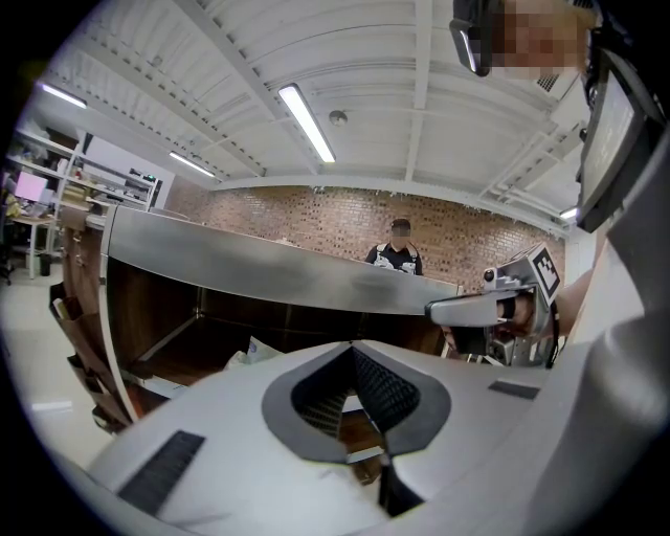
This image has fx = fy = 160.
The depth of pixel [304, 183] is 2.58 m.
Pixel [437, 223] sits 2.05 m from the camera.
Pixel [460, 308] and pixel [452, 236] differ in depth, and the closer of them is pixel [460, 308].
The distance from the camera to pixel [359, 170] comes out to 2.40 m.
The distance separating pixel [418, 225] and pixel [452, 236] is roughly 0.53 m.
From the lens, pixel [418, 225] is about 2.11 m away.
Pixel [359, 170] and pixel [437, 223] are 1.51 m apart.
Measured from the camera, pixel [447, 220] is 2.02 m away.
